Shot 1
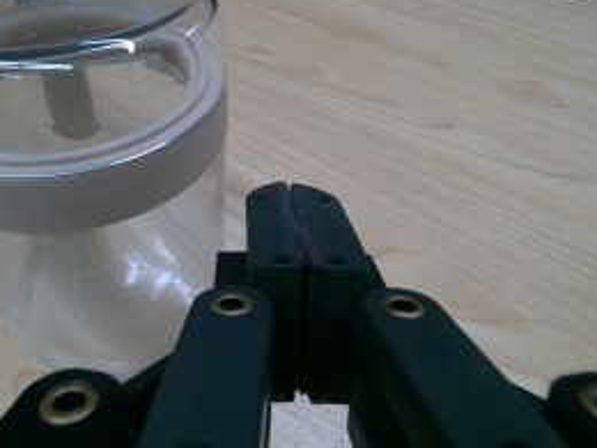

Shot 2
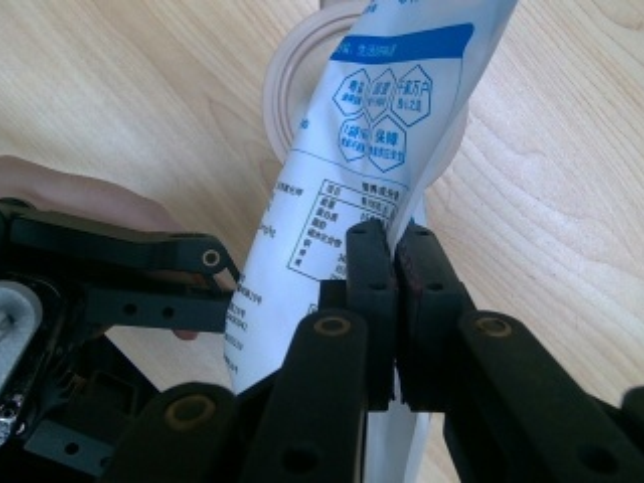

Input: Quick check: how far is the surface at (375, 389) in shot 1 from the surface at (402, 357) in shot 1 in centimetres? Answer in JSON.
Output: {"answer_cm": 1.3}
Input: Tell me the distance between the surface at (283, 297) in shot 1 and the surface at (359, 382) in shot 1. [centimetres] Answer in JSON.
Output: {"answer_cm": 1.7}
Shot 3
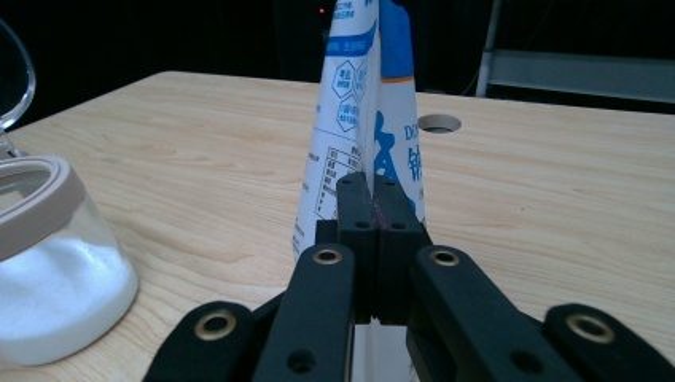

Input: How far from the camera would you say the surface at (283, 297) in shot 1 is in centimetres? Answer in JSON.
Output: {"answer_cm": 8.0}
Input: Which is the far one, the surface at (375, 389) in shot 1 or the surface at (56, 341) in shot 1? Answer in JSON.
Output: {"answer": "surface at (56, 341) in shot 1"}
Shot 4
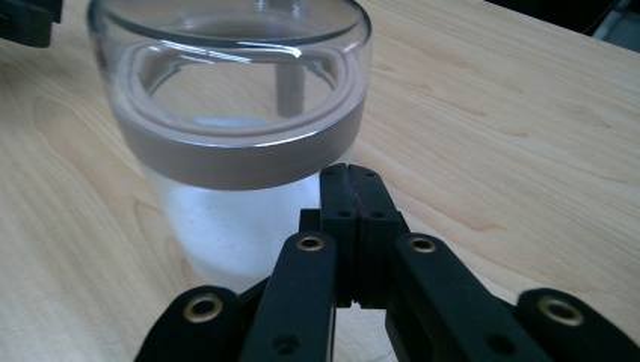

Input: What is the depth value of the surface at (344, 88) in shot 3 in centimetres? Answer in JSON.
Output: {"answer_cm": 11.4}
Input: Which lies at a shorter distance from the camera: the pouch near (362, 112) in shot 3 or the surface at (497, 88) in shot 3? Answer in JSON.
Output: {"answer": "pouch near (362, 112) in shot 3"}
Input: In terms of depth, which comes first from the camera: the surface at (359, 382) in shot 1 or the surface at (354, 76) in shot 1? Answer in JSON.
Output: {"answer": "surface at (359, 382) in shot 1"}
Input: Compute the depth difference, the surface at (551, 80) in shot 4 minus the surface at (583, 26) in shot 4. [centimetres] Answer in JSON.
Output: {"answer_cm": -94.3}
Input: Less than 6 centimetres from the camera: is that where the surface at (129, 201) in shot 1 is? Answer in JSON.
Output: {"answer": false}
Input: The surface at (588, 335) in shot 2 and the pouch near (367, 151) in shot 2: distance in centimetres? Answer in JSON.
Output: {"answer_cm": 22.6}
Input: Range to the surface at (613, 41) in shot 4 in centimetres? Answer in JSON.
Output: {"answer_cm": 119.0}
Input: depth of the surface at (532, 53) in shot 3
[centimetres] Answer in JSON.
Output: {"answer_cm": 134.5}
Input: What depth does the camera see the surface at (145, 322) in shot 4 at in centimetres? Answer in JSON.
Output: {"answer_cm": 13.6}
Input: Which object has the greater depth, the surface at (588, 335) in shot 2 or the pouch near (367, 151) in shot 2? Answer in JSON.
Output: {"answer": "surface at (588, 335) in shot 2"}
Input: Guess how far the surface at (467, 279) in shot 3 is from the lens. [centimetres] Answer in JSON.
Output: {"answer_cm": 6.5}
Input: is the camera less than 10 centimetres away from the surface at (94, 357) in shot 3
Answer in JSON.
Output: {"answer": false}
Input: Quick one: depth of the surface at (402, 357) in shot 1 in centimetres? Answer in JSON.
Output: {"answer_cm": 6.4}
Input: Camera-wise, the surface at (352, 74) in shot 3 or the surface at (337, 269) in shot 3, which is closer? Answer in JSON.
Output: {"answer": "surface at (337, 269) in shot 3"}
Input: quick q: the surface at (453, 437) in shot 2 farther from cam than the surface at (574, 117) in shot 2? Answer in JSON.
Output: {"answer": false}
